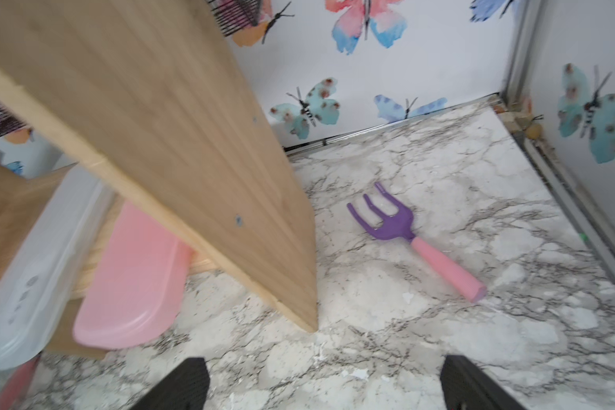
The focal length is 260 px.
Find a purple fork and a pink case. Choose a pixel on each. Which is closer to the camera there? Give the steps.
Purple fork: at (397, 224), depth ≈ 40.1 cm
Pink case: at (133, 300), depth ≈ 17.7 cm
Compare the depths: 17.7 < 40.1
Answer: pink case
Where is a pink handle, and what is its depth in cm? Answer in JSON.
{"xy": [470, 287], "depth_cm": 31.1}
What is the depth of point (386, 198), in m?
0.44
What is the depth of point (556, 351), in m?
0.27
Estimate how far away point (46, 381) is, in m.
0.46
